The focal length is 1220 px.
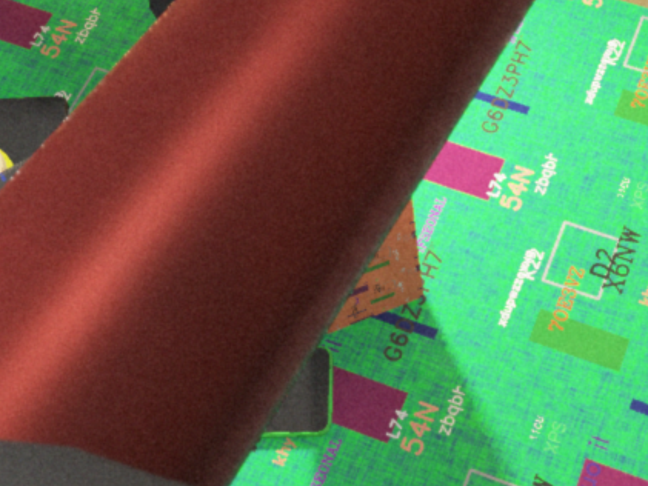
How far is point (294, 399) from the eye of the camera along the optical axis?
95.9cm

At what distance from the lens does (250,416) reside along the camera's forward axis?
10.60 inches

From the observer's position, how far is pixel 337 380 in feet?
3.190

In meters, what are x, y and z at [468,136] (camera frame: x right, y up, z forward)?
(0.126, 0.093, 1.053)

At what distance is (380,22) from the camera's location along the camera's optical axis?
30.1 cm

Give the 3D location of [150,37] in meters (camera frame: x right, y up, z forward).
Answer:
(-0.042, 0.050, 0.301)

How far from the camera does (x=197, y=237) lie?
10.27 inches

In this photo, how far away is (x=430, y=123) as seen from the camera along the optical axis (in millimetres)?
314

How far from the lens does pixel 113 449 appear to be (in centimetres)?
24.0

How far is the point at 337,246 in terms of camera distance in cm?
28.6

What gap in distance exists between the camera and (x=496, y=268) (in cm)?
99.7
